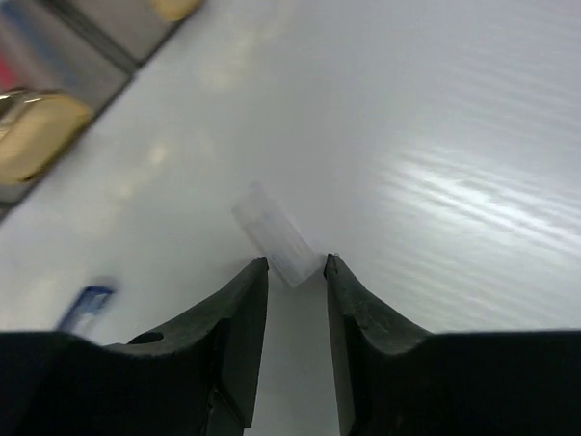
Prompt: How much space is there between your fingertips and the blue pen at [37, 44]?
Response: 11.4 centimeters.

